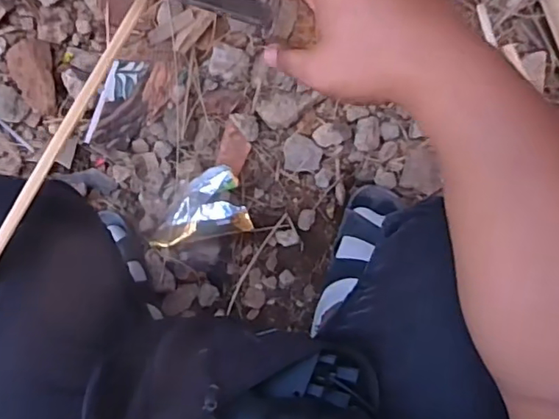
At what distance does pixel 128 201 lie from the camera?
78.5 centimetres

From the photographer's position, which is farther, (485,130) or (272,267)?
(272,267)

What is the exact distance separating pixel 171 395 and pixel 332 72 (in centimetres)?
22.9

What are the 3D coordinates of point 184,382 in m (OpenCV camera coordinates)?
(-0.065, 0.118, 0.343)

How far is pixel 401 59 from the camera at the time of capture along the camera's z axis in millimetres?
328

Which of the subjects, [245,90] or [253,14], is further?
[245,90]

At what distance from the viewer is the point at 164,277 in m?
0.748

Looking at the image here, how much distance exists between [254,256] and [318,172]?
155 millimetres

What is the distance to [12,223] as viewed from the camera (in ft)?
1.175

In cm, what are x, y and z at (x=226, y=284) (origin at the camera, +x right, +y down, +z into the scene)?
(-8.3, 11.5, 78.6)

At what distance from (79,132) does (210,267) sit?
276mm

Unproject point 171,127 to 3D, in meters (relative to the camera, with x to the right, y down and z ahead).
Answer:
(-0.158, -0.114, 0.761)

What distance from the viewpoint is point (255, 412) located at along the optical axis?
32.6 centimetres

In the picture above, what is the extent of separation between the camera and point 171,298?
769 millimetres

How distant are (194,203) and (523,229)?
512 mm

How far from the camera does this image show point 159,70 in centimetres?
76.7

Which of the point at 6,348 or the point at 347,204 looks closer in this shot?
the point at 6,348

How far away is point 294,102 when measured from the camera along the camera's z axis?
0.792m

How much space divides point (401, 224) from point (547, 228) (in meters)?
0.153

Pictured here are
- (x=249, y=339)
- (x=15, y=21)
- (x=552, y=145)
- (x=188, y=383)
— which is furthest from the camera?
(x=15, y=21)

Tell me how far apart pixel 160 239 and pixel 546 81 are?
22.23 inches

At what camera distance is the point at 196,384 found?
1.117ft

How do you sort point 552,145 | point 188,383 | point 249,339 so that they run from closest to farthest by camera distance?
1. point 552,145
2. point 188,383
3. point 249,339
